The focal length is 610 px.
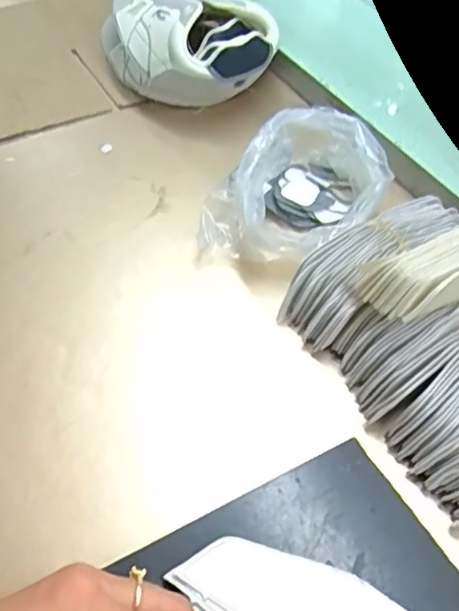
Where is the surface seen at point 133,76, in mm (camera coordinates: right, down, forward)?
(-117, -278, 732)

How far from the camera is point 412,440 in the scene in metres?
0.458

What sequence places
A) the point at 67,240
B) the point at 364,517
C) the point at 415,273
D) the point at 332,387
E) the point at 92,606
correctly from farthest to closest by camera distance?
the point at 67,240 > the point at 332,387 > the point at 415,273 > the point at 364,517 > the point at 92,606

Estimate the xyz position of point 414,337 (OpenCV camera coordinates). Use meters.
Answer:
(0.141, 0.025, 0.477)

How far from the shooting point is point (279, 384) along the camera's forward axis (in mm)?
507

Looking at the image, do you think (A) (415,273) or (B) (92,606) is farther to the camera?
(A) (415,273)

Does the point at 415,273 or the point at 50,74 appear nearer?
the point at 415,273

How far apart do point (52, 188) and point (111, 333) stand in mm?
206

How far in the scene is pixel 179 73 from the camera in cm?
67.4

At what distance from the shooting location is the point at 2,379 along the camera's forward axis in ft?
1.577

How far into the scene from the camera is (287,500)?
416 millimetres

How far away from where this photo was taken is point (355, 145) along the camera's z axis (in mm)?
609

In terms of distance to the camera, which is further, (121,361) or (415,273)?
(121,361)

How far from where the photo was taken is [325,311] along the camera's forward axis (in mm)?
514

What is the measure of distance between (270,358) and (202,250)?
5.15 inches

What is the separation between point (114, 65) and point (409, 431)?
570 mm

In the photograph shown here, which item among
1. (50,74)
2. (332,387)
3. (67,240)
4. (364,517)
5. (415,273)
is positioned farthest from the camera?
(50,74)

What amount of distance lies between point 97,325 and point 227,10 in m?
0.413

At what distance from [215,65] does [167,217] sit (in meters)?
0.182

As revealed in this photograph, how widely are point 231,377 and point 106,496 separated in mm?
144

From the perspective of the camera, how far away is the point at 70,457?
445 millimetres

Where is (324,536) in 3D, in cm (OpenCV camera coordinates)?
(6.2, 15.2, 40.2)

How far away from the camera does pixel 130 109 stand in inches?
28.70
